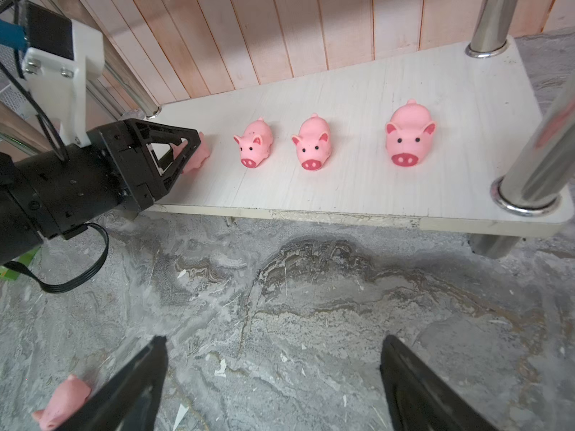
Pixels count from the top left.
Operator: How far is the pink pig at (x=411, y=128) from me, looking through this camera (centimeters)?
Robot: 17.9 centimeters
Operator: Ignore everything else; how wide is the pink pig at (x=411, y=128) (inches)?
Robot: 1.4 inches
